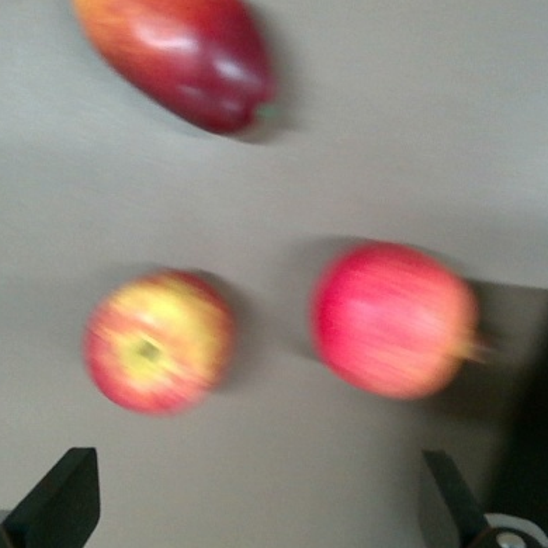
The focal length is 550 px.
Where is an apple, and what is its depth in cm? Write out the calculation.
Pixel: (162, 333)
Endpoints: (101, 390), (220, 295)
Apparent size = √((220 − 101)² + (390 − 295)²) = 152 px
Physical size ≈ 7.7 cm
Depth = focal length × physical size / apparent size = 550 × 7.7 / 152 = 27.9 cm
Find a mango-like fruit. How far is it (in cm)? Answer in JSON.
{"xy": [162, 20], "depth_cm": 24.4}
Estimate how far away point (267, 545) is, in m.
0.353
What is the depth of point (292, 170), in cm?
30.6
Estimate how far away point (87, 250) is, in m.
0.325
